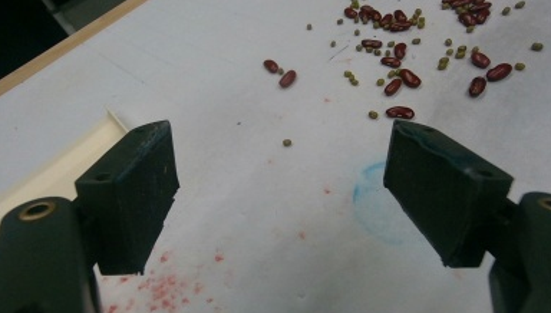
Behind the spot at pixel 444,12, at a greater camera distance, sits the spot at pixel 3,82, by 14.1 centimetres.
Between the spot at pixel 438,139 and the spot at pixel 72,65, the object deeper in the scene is the spot at pixel 72,65.
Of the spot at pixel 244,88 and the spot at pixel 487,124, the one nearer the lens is the spot at pixel 487,124.
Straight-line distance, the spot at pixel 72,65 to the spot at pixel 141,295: 29.1 centimetres.
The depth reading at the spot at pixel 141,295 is 15.9 centimetres.
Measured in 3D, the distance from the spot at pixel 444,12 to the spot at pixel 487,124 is 11.7 centimetres.
